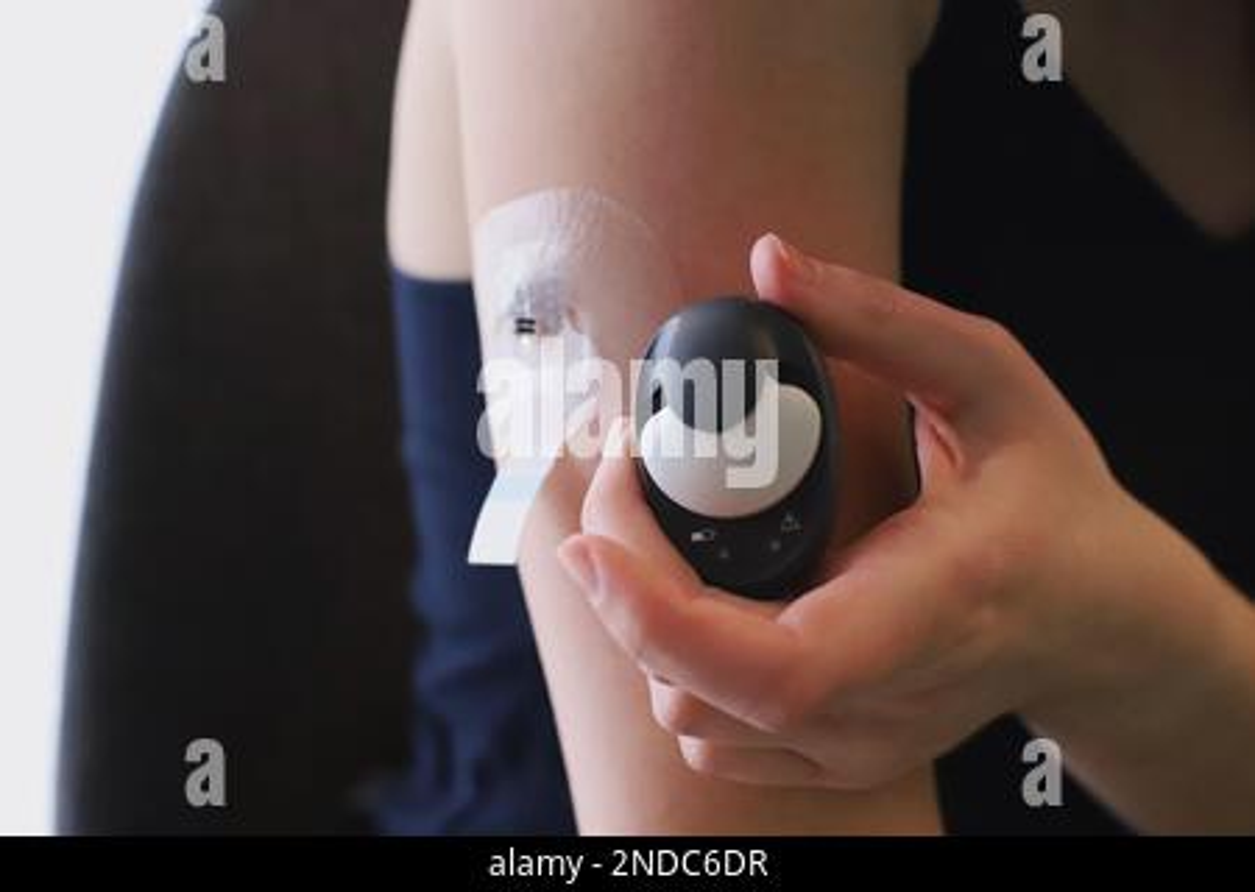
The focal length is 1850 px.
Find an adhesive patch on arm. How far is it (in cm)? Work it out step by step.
Position in the image: (556, 335)
Edge pixels: (495, 561), (595, 193)
Size in the image = √((595 − 495)² + (561 − 193)²) = 381 px
True size ≈ 10.0 cm
Distance = focal length × true size / size in the image = 1850 × 10.0 / 381 = 48.6 cm
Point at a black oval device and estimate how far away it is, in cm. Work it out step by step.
Position in the image: (740, 444)
Edge pixels: (715, 299), (762, 597)
Size in the image = √((762 − 715)² + (597 − 299)²) = 302 px
True size ≈ 7.1 cm
Distance = focal length × true size / size in the image = 1850 × 7.1 / 302 = 43.5 cm
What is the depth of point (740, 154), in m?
0.467
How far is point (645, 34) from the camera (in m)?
0.466
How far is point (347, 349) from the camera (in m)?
0.682
